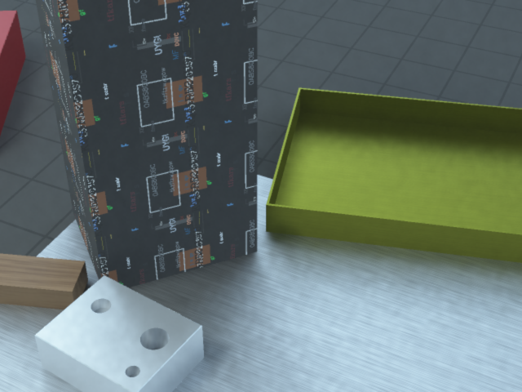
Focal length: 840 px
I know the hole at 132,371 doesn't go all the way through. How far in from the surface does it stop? 0.7 centimeters
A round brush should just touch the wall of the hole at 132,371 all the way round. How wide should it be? 0.8 centimeters
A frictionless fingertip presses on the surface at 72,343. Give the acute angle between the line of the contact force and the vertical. 0 deg
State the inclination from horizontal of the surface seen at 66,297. 90 deg
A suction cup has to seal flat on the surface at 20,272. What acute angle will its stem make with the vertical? 0 deg
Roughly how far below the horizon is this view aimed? 38 deg
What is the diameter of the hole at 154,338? 1.7 centimeters
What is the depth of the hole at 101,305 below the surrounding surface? 0.8 centimeters
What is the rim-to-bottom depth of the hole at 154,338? 1.7 centimeters
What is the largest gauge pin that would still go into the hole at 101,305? 1.2 centimeters
